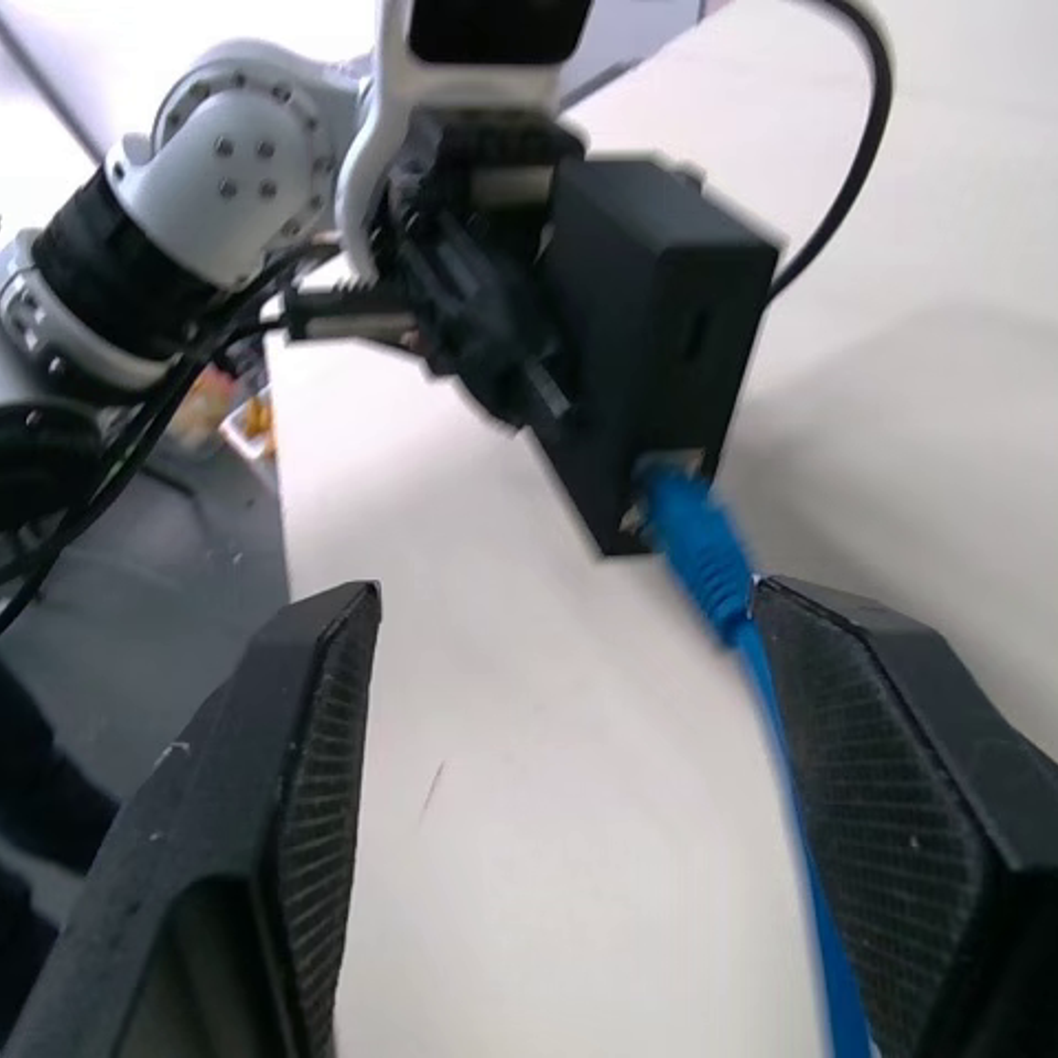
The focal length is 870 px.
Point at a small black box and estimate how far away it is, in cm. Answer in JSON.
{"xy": [657, 276], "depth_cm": 12.9}
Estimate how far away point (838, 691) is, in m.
0.077
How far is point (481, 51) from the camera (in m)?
0.193
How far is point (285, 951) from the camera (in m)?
0.061
